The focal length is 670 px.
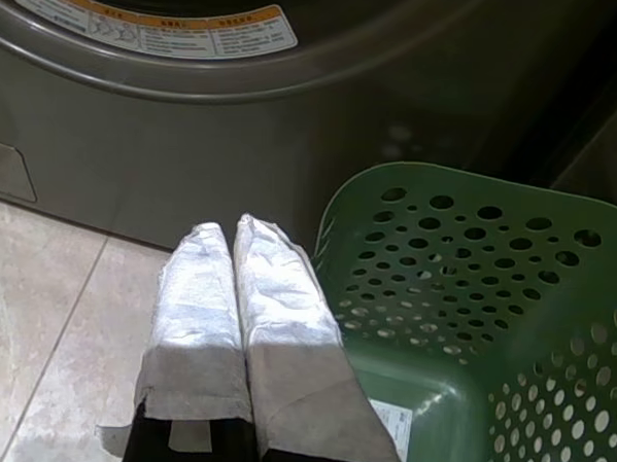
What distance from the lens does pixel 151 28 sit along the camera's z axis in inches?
21.57

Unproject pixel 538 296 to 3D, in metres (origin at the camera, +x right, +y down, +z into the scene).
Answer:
(0.206, 0.062, 0.659)

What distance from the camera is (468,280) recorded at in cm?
66.2

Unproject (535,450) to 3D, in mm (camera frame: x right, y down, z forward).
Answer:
(204, 203, 650)

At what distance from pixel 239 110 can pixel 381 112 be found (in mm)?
117

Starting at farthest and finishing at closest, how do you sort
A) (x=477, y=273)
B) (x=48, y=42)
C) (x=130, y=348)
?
(x=130, y=348), (x=477, y=273), (x=48, y=42)

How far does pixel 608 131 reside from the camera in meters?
0.526

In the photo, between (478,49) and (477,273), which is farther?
(477,273)

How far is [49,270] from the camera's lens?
2.516 feet

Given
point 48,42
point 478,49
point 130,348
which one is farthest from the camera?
point 130,348

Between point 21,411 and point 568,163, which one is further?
point 21,411

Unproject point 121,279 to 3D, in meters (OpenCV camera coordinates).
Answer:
(-0.228, 0.058, 0.781)

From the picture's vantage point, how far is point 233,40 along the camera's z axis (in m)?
0.543

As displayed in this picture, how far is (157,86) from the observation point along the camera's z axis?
56.7 centimetres

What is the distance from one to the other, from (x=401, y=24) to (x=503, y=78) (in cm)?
8.1

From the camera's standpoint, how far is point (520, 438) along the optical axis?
680 mm

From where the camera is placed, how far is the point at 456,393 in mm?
780

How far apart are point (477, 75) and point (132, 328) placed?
0.462 m

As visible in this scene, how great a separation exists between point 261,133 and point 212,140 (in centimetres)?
4.9

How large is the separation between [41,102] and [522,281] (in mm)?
476

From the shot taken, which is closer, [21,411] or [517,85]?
[517,85]

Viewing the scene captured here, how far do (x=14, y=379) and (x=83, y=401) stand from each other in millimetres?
84

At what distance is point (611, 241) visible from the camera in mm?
575
